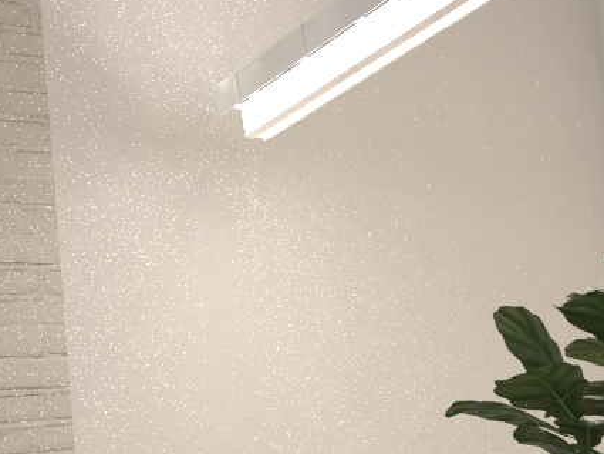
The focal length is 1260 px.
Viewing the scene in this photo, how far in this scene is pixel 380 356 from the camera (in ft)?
11.9

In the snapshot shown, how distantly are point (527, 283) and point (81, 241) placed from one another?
1456mm

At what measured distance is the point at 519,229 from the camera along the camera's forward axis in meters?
3.99

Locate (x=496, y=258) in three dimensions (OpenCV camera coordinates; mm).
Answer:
(609, 97, 3917)

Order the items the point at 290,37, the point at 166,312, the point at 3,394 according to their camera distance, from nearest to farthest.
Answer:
the point at 290,37, the point at 3,394, the point at 166,312

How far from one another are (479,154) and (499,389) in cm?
296

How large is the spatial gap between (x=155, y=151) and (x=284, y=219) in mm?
410

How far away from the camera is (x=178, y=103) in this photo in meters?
3.49

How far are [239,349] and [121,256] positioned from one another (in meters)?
0.40

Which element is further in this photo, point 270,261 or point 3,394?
point 270,261

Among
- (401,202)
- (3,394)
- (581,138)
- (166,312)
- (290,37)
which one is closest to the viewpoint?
(290,37)

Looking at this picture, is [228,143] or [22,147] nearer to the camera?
[22,147]

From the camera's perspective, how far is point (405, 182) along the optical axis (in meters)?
3.81

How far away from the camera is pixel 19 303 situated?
3.14 m

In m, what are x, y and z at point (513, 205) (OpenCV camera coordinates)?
(0.68, -0.07, 4.00)

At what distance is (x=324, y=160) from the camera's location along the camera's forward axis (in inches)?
145

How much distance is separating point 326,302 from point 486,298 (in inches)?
22.8

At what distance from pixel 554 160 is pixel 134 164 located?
4.87 ft

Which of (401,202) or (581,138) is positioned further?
(581,138)

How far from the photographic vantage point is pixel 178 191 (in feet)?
11.2

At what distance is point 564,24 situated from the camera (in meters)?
4.31

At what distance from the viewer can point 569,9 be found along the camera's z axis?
4.34m

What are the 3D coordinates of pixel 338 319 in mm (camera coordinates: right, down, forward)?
(105, 262, 3577)
